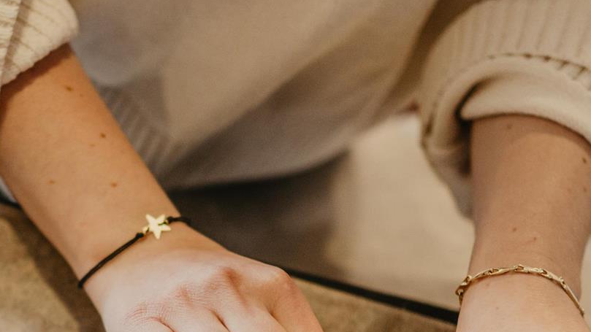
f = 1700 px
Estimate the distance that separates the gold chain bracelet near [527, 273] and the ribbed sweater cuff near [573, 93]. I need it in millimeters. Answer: 120
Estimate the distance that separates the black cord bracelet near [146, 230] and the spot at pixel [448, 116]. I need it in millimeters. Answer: 208
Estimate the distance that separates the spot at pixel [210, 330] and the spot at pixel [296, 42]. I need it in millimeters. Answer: 212
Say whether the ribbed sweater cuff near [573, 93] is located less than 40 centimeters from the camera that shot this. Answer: no
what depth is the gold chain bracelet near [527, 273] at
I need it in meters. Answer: 0.819
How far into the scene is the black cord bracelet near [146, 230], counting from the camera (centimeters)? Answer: 82.5
